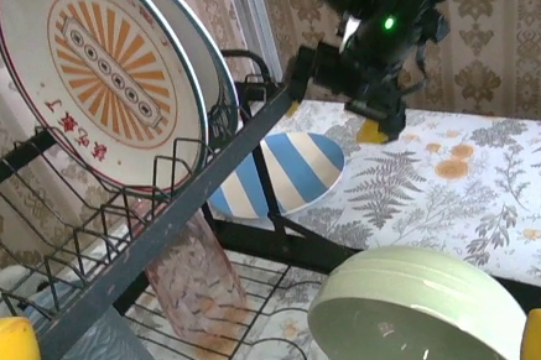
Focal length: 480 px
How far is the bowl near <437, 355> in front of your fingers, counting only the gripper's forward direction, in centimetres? 18.5 centimeters
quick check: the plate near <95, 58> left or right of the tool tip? left
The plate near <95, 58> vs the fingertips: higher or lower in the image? higher
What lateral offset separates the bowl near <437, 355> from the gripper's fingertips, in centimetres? right 12.3 centimeters
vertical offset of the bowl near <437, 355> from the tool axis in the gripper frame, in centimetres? down 20.9 centimeters
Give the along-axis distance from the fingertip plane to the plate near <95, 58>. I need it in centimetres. 27.7 centimeters
